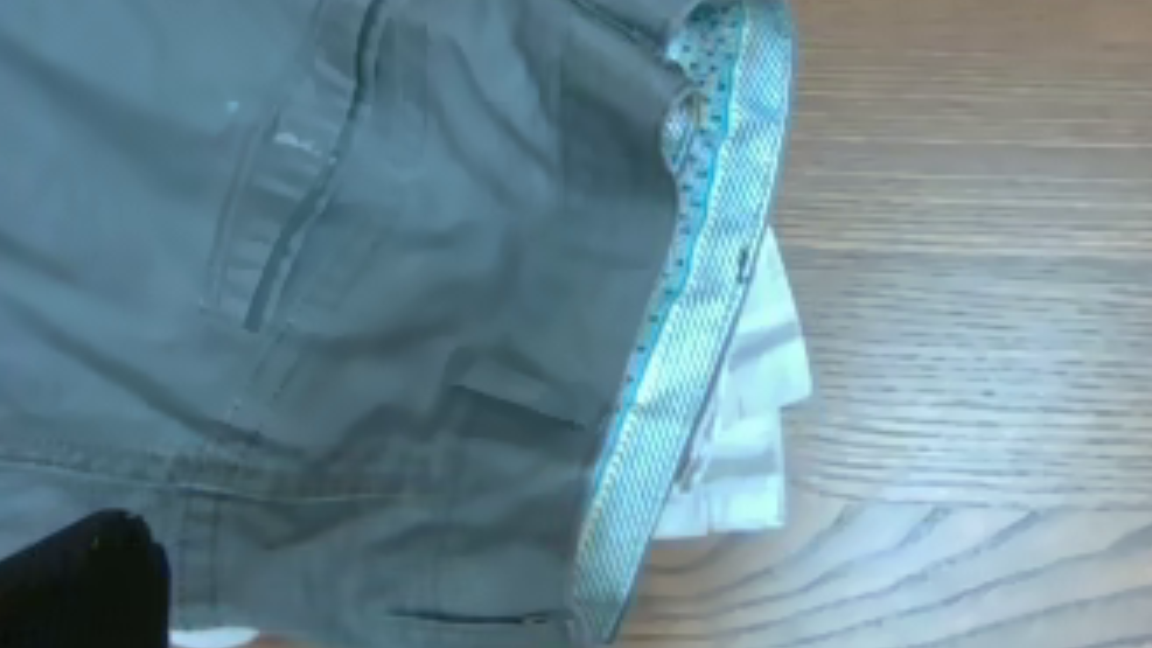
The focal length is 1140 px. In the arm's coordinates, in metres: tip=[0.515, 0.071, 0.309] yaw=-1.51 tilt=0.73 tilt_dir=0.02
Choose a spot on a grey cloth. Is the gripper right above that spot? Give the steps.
Grey cloth: pixel (337, 134)
Spot straight below the gripper: (673, 510)
Gap right in the picture ~ -0.107 m
Gap up in the picture ~ 0.114 m
Picture right, in the arm's axes = (cos(yaw), sin(yaw)) = (cos(-1.51), sin(-1.51)) = (0.061, -0.998)
Picture up, in the arm's axes = (-sin(yaw), cos(yaw)) = (0.998, 0.061)
Move = gap right * picture right + gap up * picture up = -0.107 * (0.061, -0.998) + 0.114 * (0.998, 0.061) = (0.107, 0.114) m
Target = tip + move = (0.515, 0.071) + (0.107, 0.114) = (0.622, 0.185) m
Distance to move = sqrt(0.107**2 + 0.114**2) = 0.156 m
Lined up (within 0.02 m)? 0.156 >= 0.02, so no
